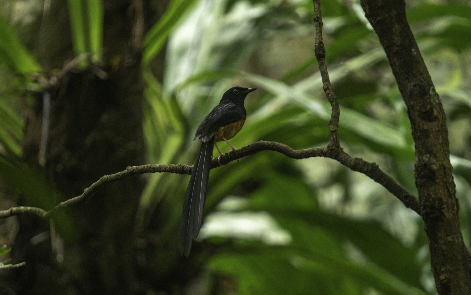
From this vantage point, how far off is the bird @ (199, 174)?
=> 67.3 cm.
